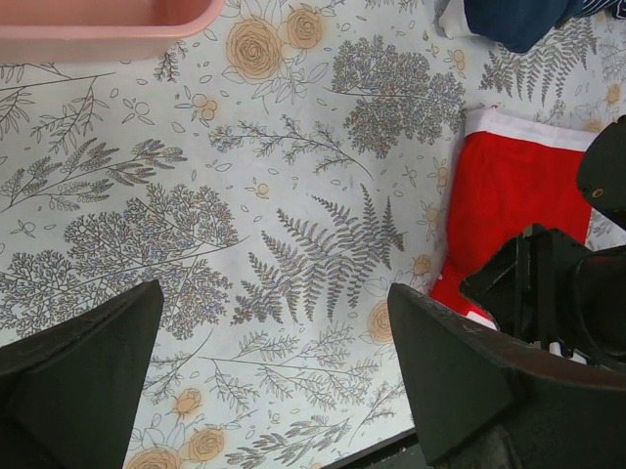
Which one is closer up, the spot at pixel <625, 255> or the spot at pixel <498, 319>? Reply in plain English.
the spot at pixel <625, 255>
How much distance separates the camera from the spot at pixel <162, 365> in centimeters? Reply in plain English.
I'd say 28.0 cm.
closer one? the spot at pixel <148, 59> / the spot at pixel <256, 395>
Reply in plain English.
the spot at pixel <148, 59>
Ranking the spot at pixel <179, 64> and the spot at pixel <75, 446> by distance from the camera, which comes out farther? Reply in plain English.
Looks like the spot at pixel <179, 64>.
